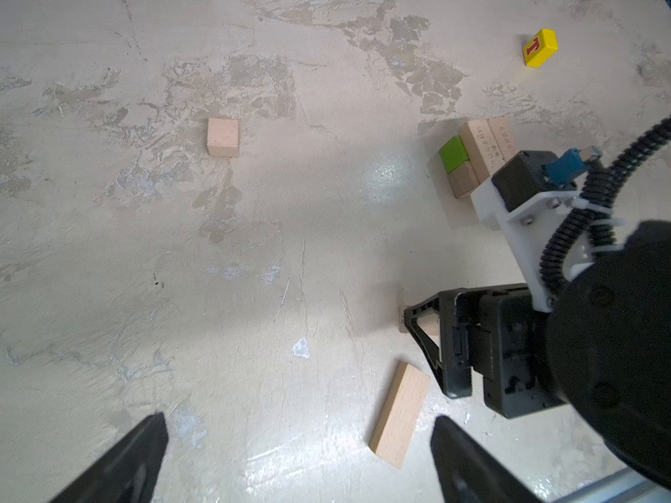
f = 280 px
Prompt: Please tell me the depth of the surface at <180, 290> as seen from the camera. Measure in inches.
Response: Around 9.5 inches

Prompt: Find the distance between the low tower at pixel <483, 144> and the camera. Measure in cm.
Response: Around 30.9 centimeters

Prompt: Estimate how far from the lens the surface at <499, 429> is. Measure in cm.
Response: Around 29.4 centimeters

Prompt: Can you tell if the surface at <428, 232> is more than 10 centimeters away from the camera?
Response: Yes

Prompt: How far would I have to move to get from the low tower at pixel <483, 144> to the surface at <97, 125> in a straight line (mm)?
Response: Around 392 millimeters

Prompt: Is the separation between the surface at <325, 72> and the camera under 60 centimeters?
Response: Yes

